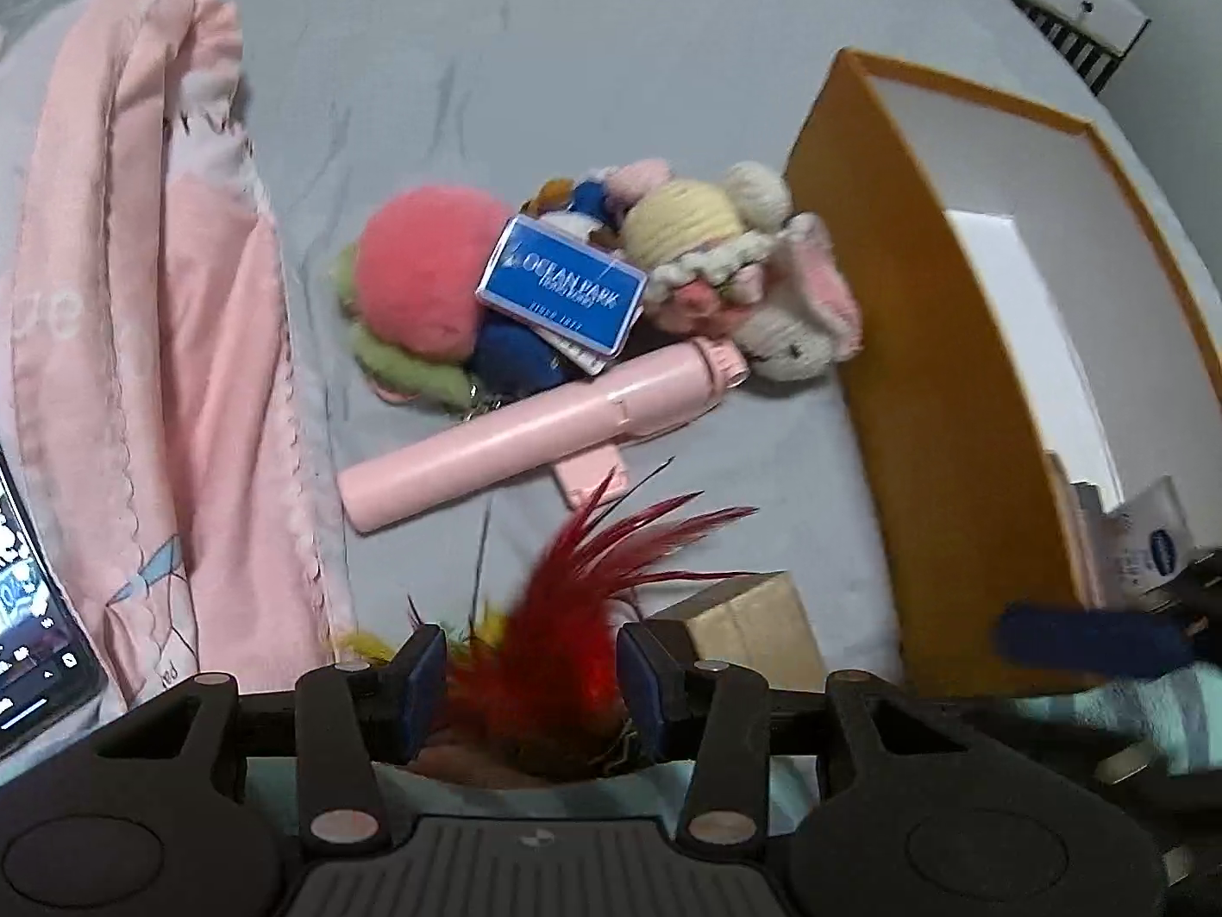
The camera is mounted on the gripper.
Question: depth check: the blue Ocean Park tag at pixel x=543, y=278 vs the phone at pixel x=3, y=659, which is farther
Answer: the blue Ocean Park tag

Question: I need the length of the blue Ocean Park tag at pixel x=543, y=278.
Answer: 5.9cm

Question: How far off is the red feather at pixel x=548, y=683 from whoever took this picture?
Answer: 21.5cm

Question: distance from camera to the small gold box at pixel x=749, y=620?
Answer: 20.7cm

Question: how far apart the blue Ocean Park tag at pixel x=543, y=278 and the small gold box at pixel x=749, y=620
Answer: 14.5cm

